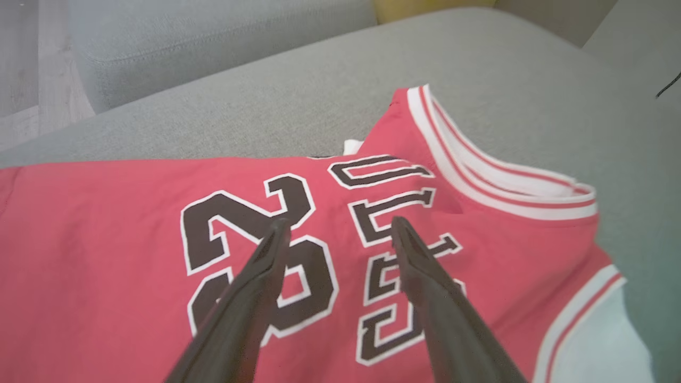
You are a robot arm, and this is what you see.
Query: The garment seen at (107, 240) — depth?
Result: Roughly 160mm.
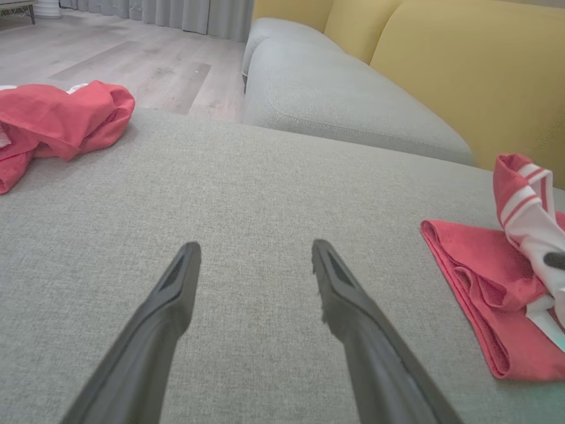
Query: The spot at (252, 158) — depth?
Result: Roughly 335mm.
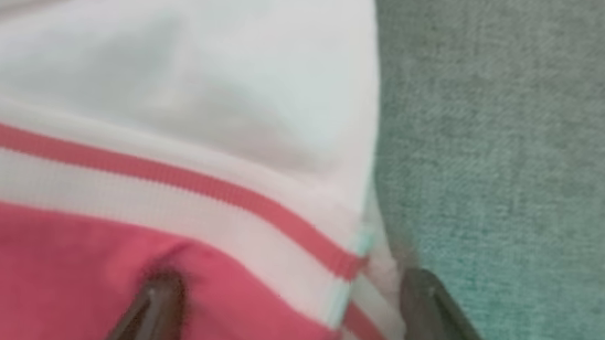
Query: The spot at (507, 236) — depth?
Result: Roughly 107mm.
